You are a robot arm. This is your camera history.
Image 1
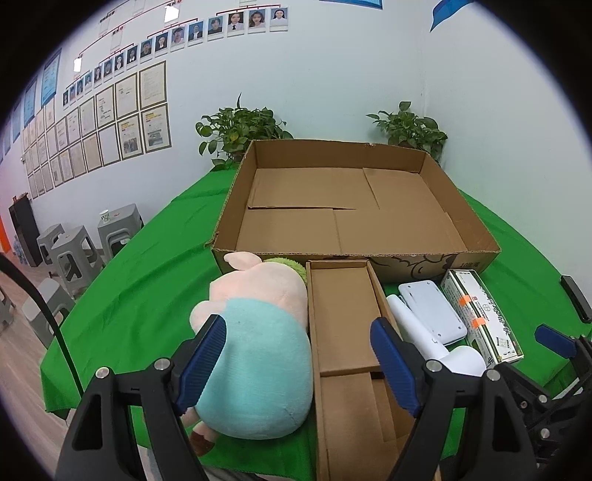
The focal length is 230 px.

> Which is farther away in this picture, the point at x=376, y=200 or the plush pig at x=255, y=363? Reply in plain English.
That would be the point at x=376, y=200.
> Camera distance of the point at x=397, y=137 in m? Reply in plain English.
The camera is 0.997 metres from the point at x=397, y=137.
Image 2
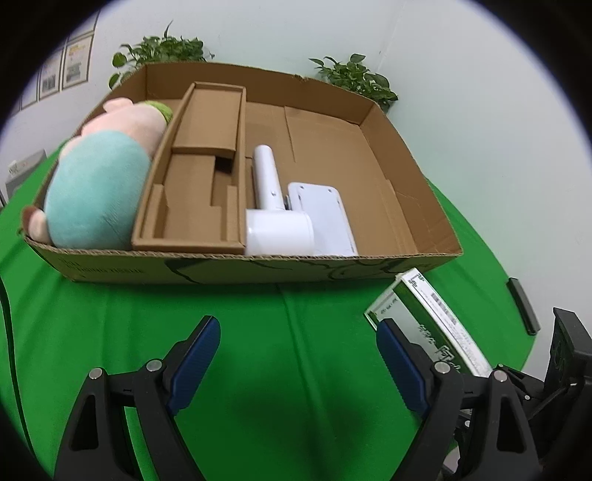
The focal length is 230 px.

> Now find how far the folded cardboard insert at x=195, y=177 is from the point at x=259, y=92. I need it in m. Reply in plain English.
The distance is about 0.273 metres.
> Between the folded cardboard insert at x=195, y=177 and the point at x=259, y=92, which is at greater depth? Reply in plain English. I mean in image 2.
The point at x=259, y=92, I'd say.
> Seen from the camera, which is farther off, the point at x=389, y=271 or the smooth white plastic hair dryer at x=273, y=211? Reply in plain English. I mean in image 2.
The farther one is the point at x=389, y=271.
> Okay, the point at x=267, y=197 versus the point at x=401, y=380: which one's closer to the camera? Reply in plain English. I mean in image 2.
the point at x=401, y=380
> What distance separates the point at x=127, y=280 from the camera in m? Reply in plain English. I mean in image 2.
The camera is 0.155 metres from the point at x=127, y=280.
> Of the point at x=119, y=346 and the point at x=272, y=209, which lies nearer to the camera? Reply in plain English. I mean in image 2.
The point at x=119, y=346 is closer to the camera.
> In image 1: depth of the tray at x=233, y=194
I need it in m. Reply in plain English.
The depth is 0.342 metres.
